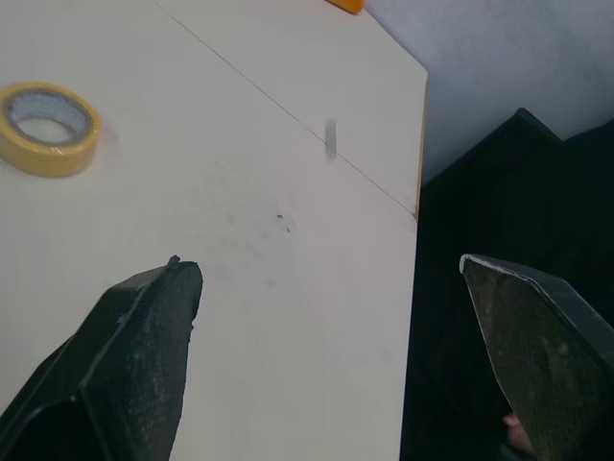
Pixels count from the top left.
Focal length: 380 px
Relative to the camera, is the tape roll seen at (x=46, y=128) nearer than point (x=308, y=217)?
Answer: Yes
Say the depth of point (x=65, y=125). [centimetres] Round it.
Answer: 21 centimeters
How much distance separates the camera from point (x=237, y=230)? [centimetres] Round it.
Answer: 25 centimeters
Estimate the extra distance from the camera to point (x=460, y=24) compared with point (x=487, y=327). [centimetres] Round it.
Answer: 52 centimeters
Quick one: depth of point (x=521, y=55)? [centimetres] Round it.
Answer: 63 centimeters
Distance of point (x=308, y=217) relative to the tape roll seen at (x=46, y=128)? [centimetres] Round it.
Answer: 18 centimeters
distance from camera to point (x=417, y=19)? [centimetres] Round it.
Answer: 62 centimeters
